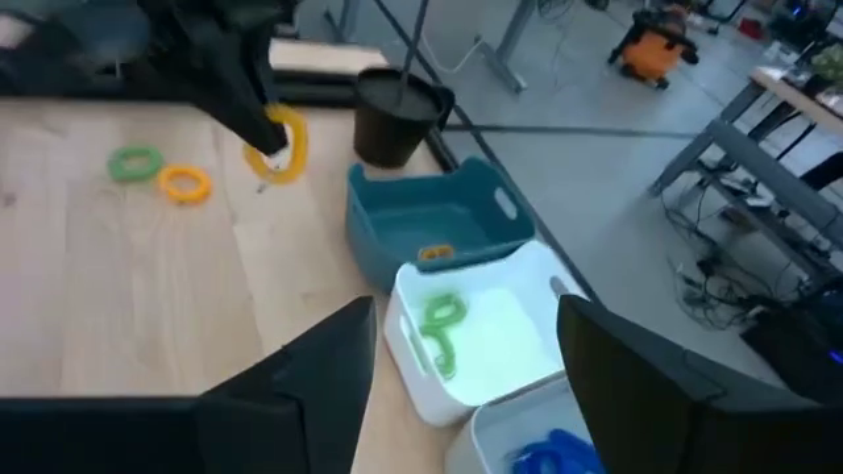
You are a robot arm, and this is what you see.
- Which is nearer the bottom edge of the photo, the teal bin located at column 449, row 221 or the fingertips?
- the fingertips
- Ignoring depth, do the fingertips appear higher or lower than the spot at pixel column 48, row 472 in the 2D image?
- higher
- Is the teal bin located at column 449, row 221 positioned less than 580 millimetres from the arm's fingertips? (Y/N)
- Y
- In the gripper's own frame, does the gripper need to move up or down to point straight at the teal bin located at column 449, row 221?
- down
